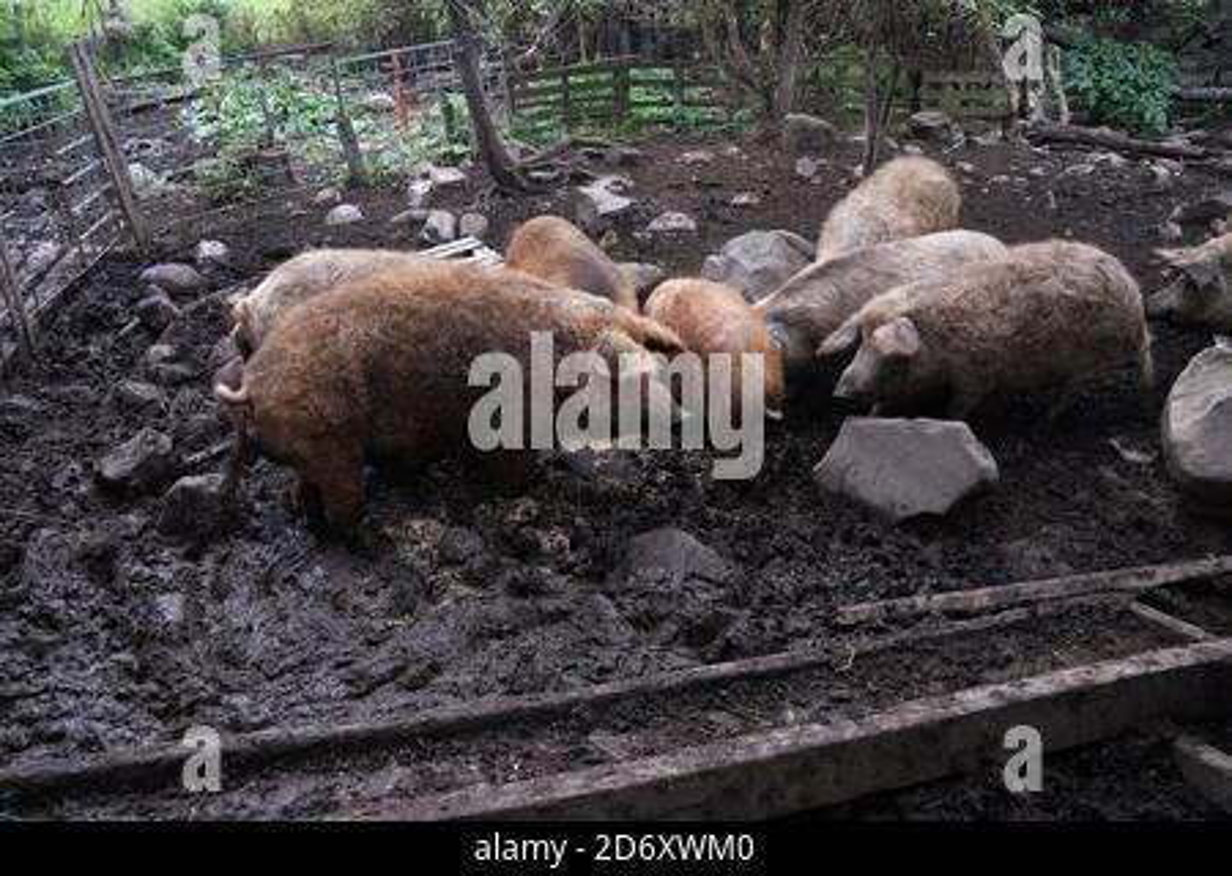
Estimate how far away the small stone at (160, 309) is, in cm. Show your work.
Edge pixels: (142, 325), (170, 297)
True span ≈ 26.9 cm
Apparent span = √((170 - 142)² + (325 - 297)²) = 40 px
Focal length ≈ 1090 px
Distance = focal length × true span / apparent span = 1090 × 26.9 / 40 = 733.0 cm
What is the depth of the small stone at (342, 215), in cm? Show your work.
Edge pixels: (324, 220), (361, 210)
True span ≈ 34.1 cm
Apparent span = √((361 - 324)² + (220 - 210)²) = 38 px
Distance = focal length × true span / apparent span = 1090 × 34.1 / 38 = 978.1 cm
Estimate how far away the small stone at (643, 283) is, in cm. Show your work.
Edge pixels: (621, 262), (643, 299)
True span ≈ 28.7 cm
Apparent span = √((643 - 621)² + (299 - 262)²) = 43 px
Distance = focal length × true span / apparent span = 1090 × 28.7 / 43 = 727.5 cm
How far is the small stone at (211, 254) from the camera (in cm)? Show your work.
Edge pixels: (194, 253), (229, 253)
True span ≈ 28.7 cm
Apparent span = 229 - 194 = 35 px
Distance = focal length × true span / apparent span = 1090 × 28.7 / 35 = 893.8 cm
